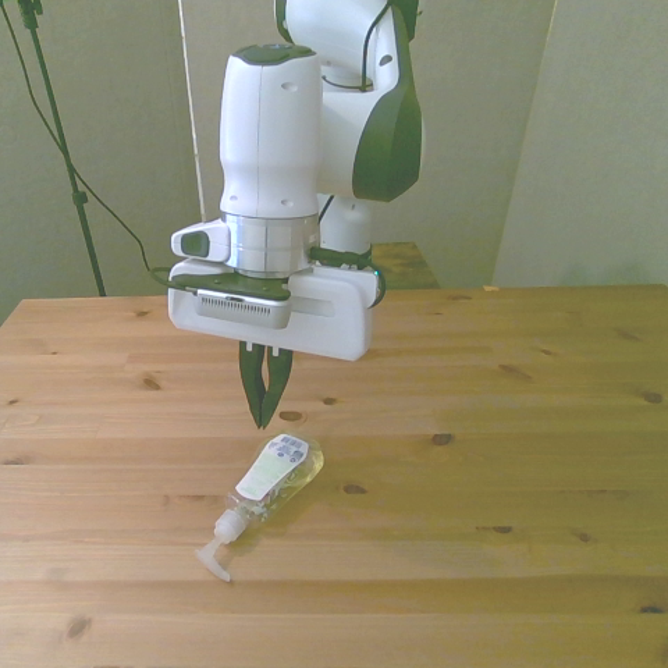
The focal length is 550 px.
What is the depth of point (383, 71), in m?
0.539
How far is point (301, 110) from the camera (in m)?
0.422
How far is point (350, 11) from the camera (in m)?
0.586
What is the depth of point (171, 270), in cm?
52.1
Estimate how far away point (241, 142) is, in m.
0.431
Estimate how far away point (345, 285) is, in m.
0.466
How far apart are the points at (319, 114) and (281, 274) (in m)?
0.134
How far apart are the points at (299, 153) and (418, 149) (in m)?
0.124
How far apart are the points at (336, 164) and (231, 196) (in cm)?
10.8
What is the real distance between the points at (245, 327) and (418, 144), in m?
0.226
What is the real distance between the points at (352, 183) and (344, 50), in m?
0.210
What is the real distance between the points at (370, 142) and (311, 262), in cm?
11.7
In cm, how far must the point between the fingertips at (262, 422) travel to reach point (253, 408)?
2.4
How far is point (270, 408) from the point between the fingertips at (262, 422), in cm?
3.0
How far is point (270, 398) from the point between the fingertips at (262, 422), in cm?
4.0
